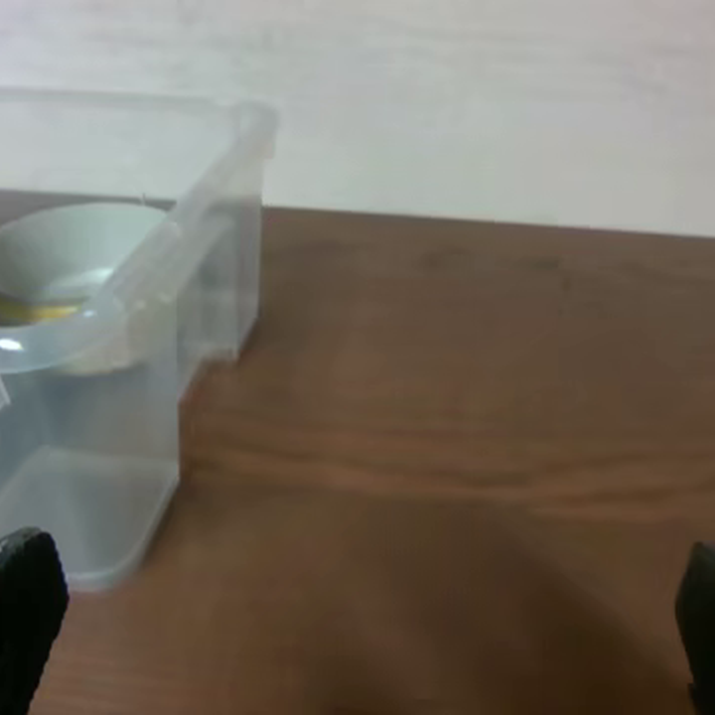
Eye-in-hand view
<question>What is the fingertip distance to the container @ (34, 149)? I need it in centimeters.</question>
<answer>approximately 41.8 cm</answer>
